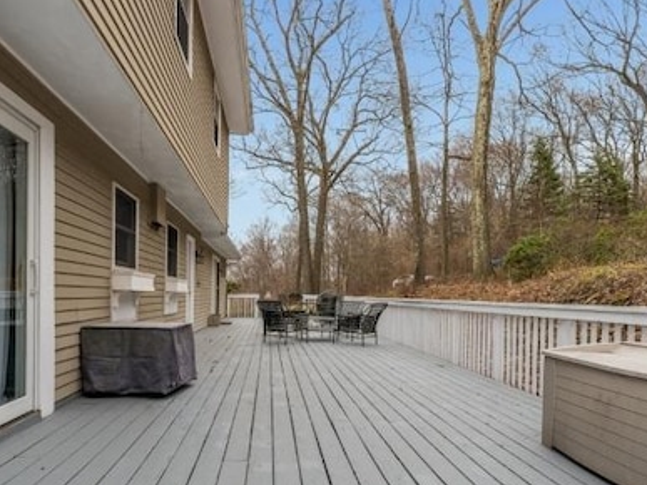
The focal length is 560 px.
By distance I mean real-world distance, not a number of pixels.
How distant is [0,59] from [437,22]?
13.3m

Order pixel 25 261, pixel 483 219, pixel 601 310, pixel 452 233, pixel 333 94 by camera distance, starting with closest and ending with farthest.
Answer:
pixel 25 261 → pixel 601 310 → pixel 483 219 → pixel 333 94 → pixel 452 233

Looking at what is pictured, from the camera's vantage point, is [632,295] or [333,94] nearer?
[632,295]

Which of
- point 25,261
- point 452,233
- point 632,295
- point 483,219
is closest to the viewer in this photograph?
point 25,261

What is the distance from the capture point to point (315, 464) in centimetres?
304

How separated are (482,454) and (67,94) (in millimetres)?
3805

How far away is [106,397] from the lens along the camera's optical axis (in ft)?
15.3

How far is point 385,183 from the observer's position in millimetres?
22948

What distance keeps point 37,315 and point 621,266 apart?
6221 millimetres

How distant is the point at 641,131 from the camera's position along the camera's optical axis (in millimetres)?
19659

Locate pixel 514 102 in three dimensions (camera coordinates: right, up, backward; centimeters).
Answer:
(666, 493, -2036)

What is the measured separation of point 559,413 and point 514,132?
64.0 feet

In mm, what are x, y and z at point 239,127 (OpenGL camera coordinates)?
(-2146, 2905, -14080)

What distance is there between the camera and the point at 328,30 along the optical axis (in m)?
17.3

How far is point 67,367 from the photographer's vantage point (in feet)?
14.4

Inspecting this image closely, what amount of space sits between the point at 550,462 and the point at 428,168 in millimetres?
20852

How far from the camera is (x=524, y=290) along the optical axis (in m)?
7.79

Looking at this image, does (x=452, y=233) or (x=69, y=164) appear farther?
(x=452, y=233)

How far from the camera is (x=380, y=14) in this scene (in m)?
15.3

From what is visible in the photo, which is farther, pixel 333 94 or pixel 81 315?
pixel 333 94

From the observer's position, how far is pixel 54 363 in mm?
4022

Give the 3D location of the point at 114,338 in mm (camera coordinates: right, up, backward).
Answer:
(-1794, -822, -4658)

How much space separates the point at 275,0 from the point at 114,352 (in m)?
14.6
